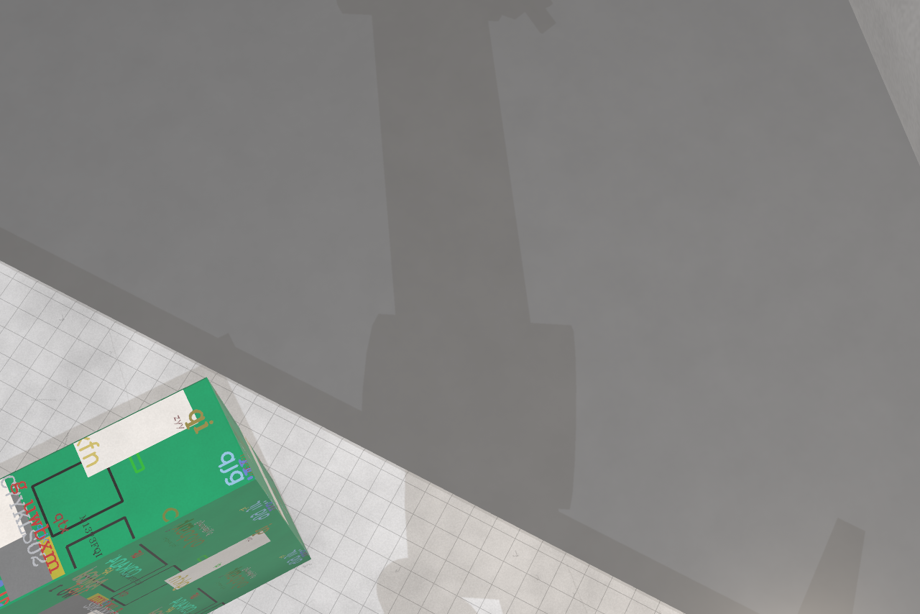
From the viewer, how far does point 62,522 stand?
53.1cm

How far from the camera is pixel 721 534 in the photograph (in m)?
1.34

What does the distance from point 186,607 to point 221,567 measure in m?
0.05

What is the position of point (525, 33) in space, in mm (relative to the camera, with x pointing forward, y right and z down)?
(1586, 84, -351)

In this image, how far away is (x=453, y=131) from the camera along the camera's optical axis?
60.42 inches

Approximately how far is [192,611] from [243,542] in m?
0.10

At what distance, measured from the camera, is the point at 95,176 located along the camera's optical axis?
151.8cm

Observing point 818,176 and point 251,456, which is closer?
point 251,456

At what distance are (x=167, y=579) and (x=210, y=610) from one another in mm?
106

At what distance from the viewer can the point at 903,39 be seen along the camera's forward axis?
0.498ft

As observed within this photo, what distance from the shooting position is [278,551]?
2.178ft

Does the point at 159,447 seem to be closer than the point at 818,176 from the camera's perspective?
Yes

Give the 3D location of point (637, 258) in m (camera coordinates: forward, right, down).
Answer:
(1.467, 0.211, -0.058)

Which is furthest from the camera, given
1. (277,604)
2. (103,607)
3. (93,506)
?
(277,604)

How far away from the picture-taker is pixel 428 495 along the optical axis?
2.391 ft

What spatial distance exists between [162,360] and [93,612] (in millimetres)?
206

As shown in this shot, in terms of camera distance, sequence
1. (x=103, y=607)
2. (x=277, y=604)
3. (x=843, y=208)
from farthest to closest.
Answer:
(x=843, y=208), (x=277, y=604), (x=103, y=607)

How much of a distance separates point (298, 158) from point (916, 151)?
1.40 m

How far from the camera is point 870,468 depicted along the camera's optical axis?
1.37 metres

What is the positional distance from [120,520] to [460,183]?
101.7 centimetres

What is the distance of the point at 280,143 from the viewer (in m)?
1.53

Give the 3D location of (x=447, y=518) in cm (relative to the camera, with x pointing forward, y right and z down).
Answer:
(72.4, -0.7, 12.4)
